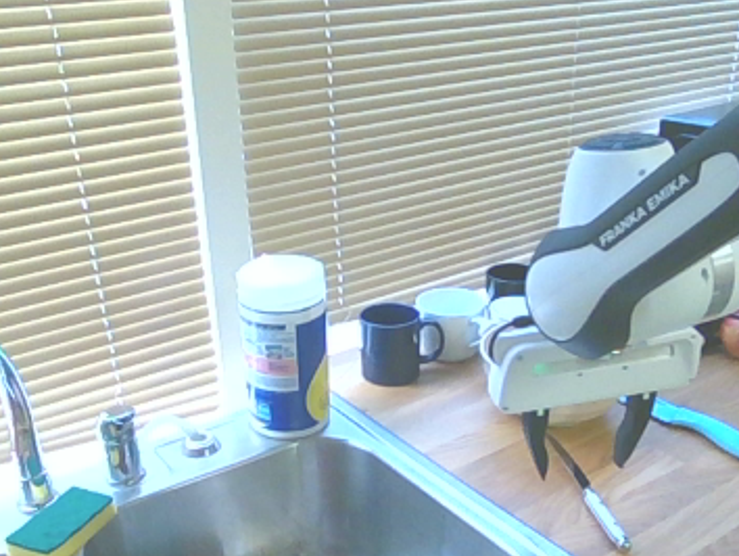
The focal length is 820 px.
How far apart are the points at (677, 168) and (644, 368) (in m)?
0.325
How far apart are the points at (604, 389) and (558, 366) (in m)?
0.056
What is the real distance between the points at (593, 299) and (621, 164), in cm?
14.3
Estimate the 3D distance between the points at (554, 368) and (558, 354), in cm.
1.7
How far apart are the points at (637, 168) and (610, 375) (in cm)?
21.5
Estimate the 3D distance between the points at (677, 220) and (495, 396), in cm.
30.1
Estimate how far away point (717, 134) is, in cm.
46.9
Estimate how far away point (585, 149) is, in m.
0.667
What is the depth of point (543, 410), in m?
0.789
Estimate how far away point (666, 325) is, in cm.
59.8
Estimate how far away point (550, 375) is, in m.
0.762
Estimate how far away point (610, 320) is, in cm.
56.7
